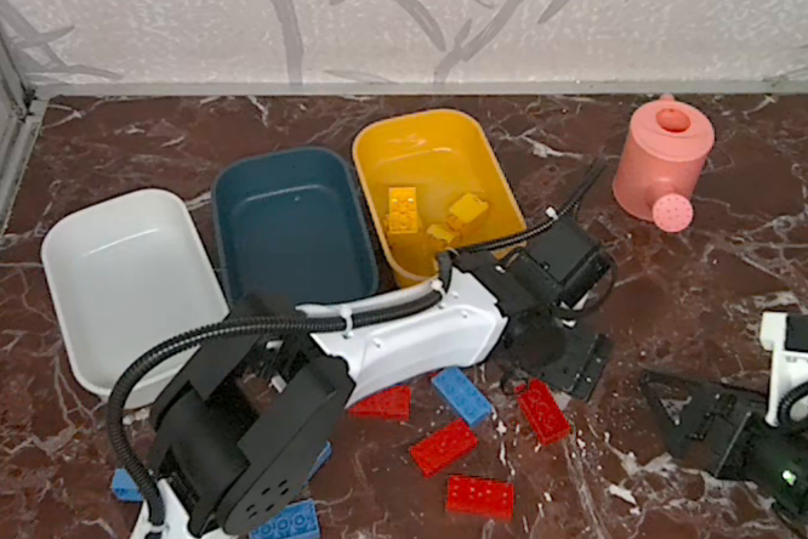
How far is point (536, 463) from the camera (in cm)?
90.2
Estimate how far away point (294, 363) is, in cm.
57.1
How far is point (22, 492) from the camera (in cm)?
88.4
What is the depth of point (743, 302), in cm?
102.0
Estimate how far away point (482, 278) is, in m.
0.696
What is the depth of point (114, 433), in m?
0.523
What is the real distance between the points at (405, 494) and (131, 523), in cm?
26.7
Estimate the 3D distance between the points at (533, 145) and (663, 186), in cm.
20.3
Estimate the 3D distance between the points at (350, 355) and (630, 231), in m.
0.608
